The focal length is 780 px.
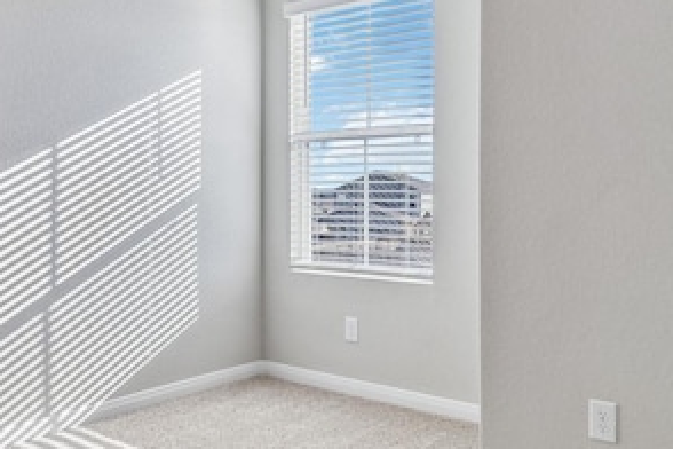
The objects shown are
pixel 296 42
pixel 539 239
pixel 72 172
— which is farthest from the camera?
pixel 296 42

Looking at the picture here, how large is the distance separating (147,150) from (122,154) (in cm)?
16

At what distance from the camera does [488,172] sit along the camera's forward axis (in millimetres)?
2713

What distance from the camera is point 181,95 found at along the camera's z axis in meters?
3.80

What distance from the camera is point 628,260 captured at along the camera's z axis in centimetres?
248

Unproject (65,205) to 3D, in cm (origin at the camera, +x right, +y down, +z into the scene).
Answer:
(-116, -8, 321)

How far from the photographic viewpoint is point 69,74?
3.24 m

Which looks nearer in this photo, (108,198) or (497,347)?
(497,347)

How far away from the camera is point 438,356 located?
374 centimetres

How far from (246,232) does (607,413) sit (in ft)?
7.26

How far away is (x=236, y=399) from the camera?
381cm

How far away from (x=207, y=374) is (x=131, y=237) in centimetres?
90

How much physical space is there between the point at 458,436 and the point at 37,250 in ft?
6.28

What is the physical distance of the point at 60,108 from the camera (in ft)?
10.5

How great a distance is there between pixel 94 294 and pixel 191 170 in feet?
2.74

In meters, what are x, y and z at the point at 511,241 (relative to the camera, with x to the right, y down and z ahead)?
(0.56, 0.06, 2.68)

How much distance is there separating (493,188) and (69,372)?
190 cm

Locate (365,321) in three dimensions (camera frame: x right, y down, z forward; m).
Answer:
(0.13, 0.48, 3.96)

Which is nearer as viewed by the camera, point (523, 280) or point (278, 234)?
point (523, 280)

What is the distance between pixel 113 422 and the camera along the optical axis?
133 inches

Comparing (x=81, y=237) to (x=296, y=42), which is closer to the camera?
(x=81, y=237)

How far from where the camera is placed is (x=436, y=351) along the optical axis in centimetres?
375

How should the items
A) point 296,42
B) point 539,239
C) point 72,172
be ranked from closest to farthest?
point 539,239 → point 72,172 → point 296,42
